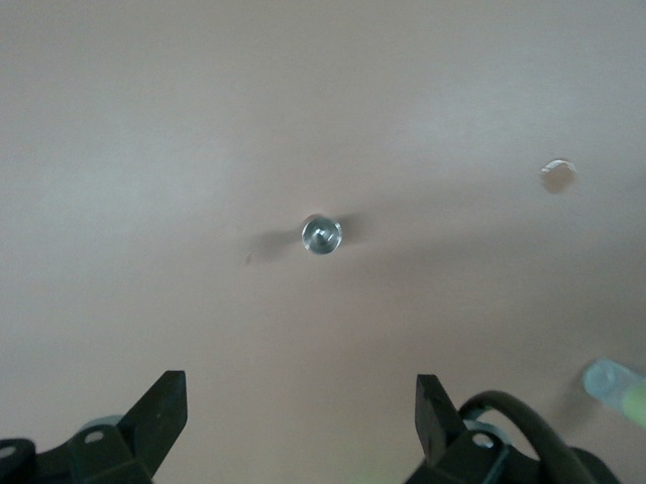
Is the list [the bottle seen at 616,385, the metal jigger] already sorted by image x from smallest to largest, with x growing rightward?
No
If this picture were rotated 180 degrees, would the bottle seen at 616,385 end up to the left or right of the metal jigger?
Left
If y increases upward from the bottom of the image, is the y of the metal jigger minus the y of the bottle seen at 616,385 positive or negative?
Positive
